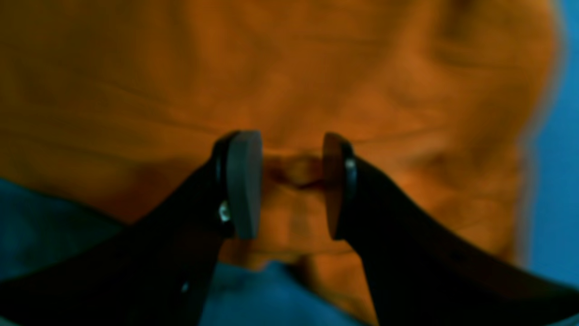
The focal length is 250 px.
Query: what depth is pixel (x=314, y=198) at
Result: 16.3 centimeters.
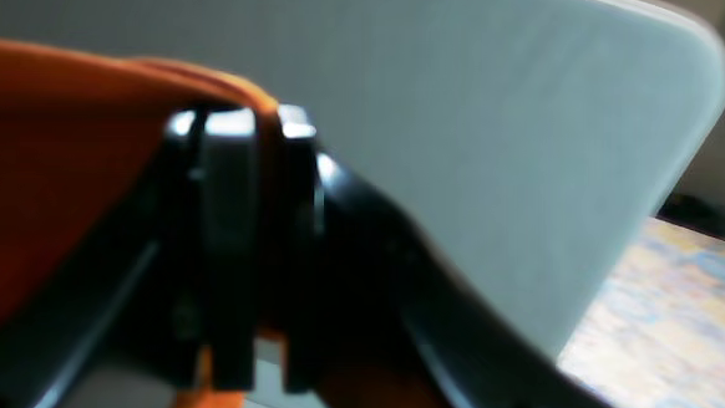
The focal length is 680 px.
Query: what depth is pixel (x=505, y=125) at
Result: 54.8 centimeters.
